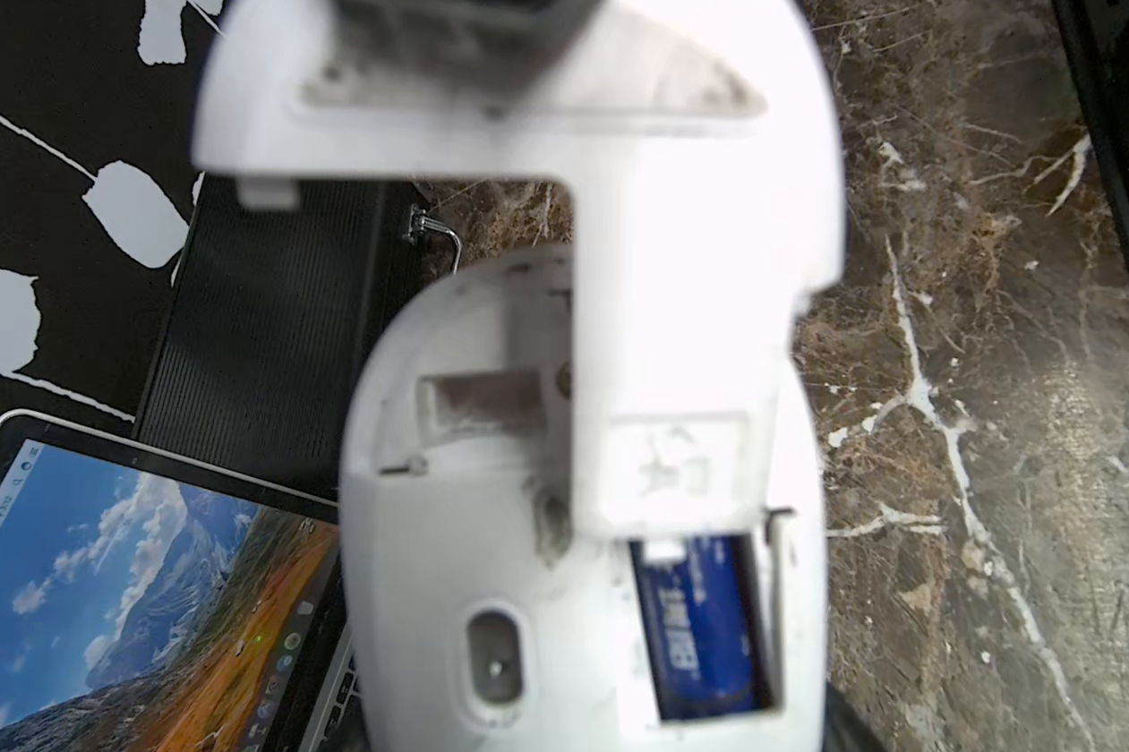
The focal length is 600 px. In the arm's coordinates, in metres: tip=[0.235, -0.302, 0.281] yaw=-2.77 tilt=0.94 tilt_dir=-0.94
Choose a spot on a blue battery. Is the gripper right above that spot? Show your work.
Blue battery: at (696, 626)
Where the gripper would land: (601, 705)
Offset right in the picture ≈ 0.021 m
Offset up in the picture ≈ 0.010 m
Picture right, in the arm's axes = (cos(yaw), sin(yaw)) = (cos(-2.77), sin(-2.77)) = (-0.932, -0.363)
Picture up, in the arm's axes = (-sin(yaw), cos(yaw)) = (0.363, -0.932)
Move = offset right × picture right + offset up × picture up = 0.021 × (-0.932, -0.363) + 0.010 × (0.363, -0.932) = (-0.016, -0.017) m
New position = tip + move = (0.235, -0.302) + (-0.016, -0.017) = (0.219, -0.319) m
Distance to move = √((-0.016)² + (-0.017)²) = 0.023 m
Lined up (within 0.02 m)? 0.023 ≥ 0.02, so no
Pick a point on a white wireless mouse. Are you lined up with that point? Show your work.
White wireless mouse: at (577, 634)
Where the gripper would land: (601, 705)
Offset right in the picture ≈ 0.009 m (measured parallel to the ground, though from here the point appears left of the landing spot)
Offset up in the picture ≈ 0.008 m
Picture right, in the arm's axes = (cos(yaw), sin(yaw)) = (cos(-2.77), sin(-2.77)) = (-0.932, -0.363)
Picture up, in the arm's axes = (-sin(yaw), cos(yaw)) = (0.363, -0.932)
Move = offset right × picture right + offset up × picture up = 0.009 × (-0.932, -0.363) + 0.008 × (0.363, -0.932) = (-0.005, -0.011) m
New position = tip + move = (0.235, -0.302) + (-0.005, -0.011) = (0.230, -0.313) m
Distance to move = √((-0.005)² + (-0.011)²) = 0.012 m
Lined up (within 0.02 m)? 0.012 < 0.02, so yes
